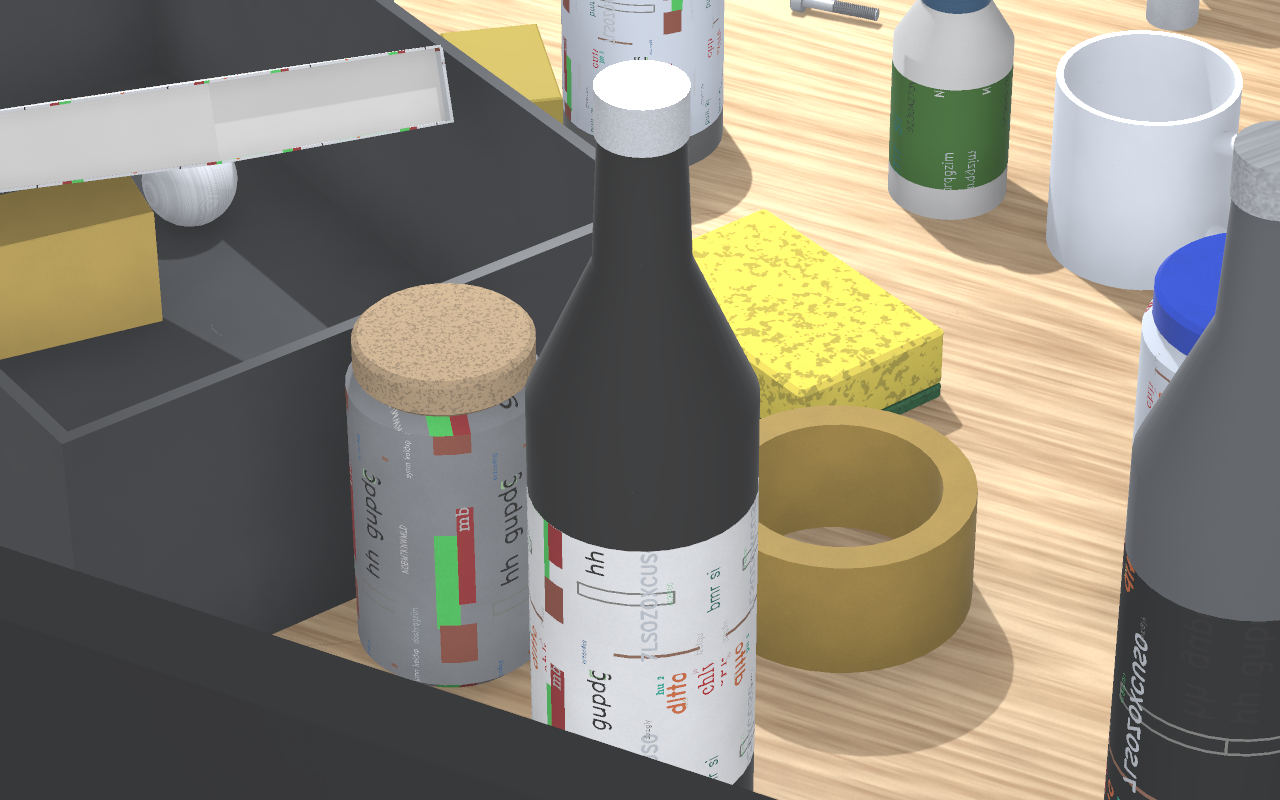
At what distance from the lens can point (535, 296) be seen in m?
1.559

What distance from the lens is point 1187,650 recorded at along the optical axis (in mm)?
1336

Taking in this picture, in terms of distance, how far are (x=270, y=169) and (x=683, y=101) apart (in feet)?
1.817

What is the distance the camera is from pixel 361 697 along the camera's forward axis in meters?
0.824

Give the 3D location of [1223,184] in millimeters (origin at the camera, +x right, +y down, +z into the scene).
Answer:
(239, -88, 1733)

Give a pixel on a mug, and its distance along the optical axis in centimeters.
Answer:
(1139, 153), 170.6 centimeters

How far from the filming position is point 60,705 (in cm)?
85.0

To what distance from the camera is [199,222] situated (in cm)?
176.8

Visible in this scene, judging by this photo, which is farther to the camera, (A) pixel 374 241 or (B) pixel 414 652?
(A) pixel 374 241

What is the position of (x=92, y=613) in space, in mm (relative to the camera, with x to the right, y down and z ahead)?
(-110, 43, 845)

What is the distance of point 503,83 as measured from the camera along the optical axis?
1648mm

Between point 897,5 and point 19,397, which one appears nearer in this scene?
point 19,397

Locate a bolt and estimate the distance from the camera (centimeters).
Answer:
(836,8), 192.2 centimeters

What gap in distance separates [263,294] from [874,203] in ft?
0.869

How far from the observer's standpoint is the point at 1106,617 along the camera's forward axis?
1566 millimetres

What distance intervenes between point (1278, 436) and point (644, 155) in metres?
0.213

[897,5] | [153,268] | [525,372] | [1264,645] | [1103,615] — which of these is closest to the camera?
[1264,645]

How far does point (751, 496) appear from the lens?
136.9cm

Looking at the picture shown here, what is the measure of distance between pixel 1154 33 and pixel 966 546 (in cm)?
31.3
